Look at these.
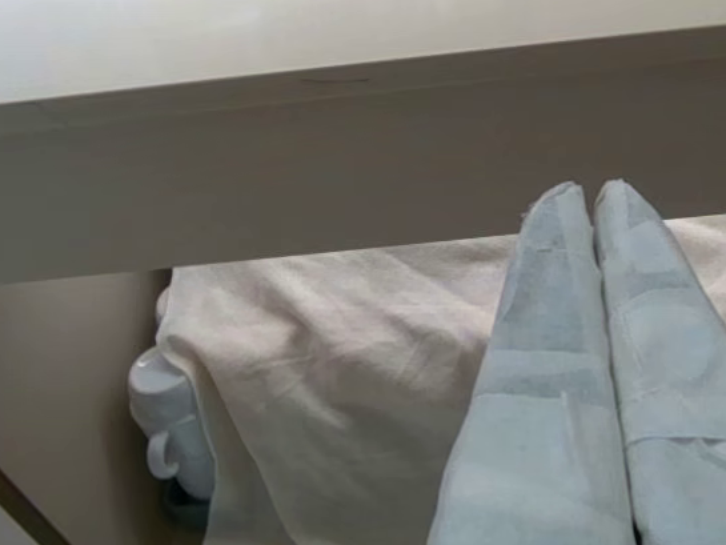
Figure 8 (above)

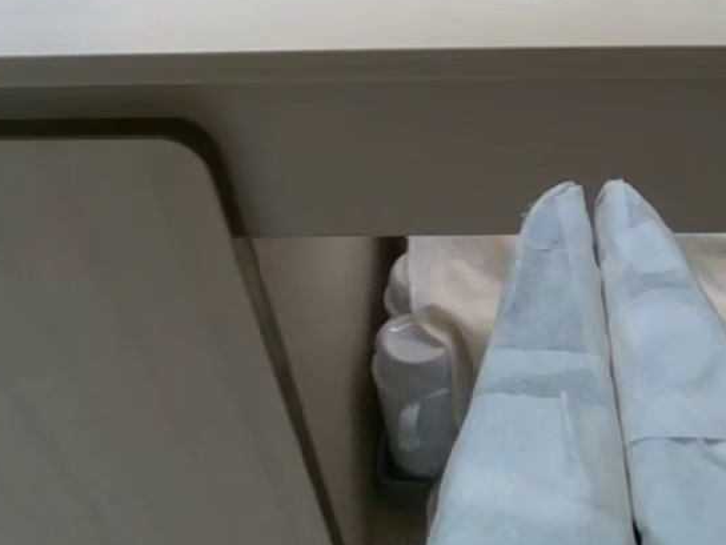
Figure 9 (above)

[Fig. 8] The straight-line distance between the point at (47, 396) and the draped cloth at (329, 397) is 19.7 cm.
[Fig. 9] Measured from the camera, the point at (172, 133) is 38.1 cm away.
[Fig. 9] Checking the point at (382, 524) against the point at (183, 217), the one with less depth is the point at (183, 217).
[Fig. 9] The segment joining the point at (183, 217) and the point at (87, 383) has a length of 14.7 cm.
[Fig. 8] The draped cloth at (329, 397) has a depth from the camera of 69.1 cm.
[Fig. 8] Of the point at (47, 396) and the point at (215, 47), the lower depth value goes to the point at (215, 47).
